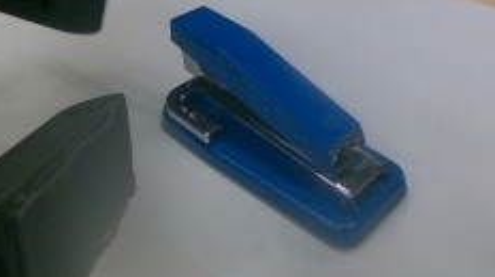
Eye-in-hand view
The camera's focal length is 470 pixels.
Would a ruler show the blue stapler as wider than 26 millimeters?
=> Yes.
